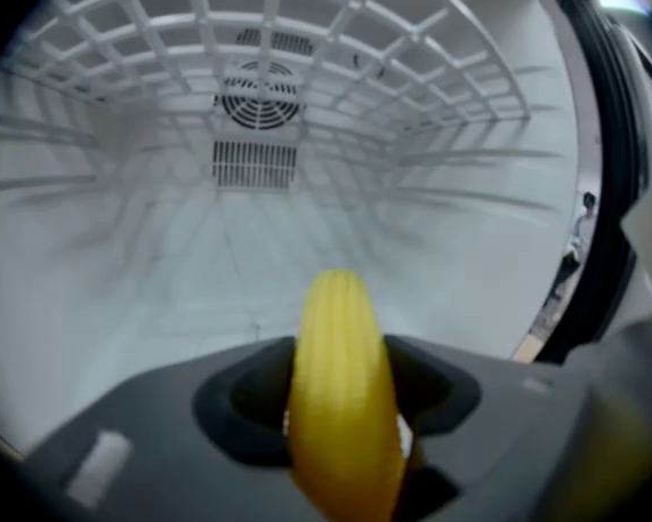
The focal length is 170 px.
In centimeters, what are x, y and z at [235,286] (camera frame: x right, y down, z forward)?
(-10.5, 3.0, 18.9)

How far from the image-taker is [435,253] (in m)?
0.163

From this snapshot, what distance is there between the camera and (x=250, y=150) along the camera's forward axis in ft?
0.483

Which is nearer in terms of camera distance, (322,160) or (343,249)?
(322,160)

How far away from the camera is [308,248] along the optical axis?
0.209m

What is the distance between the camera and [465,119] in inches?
3.86

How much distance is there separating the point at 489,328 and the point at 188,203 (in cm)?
30.6

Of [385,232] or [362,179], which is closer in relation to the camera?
[362,179]

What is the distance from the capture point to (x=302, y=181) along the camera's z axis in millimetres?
177

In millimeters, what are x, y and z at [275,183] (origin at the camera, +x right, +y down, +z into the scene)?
(-54, -81, 168)

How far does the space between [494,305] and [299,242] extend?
8.17 inches

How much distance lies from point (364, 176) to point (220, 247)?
0.620ft

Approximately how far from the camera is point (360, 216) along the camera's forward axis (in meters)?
0.218

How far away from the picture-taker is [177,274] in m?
0.159

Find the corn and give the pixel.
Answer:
(339, 394)

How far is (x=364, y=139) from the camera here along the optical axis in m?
0.182

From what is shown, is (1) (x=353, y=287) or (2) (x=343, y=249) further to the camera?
(2) (x=343, y=249)

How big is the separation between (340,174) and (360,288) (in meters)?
0.147
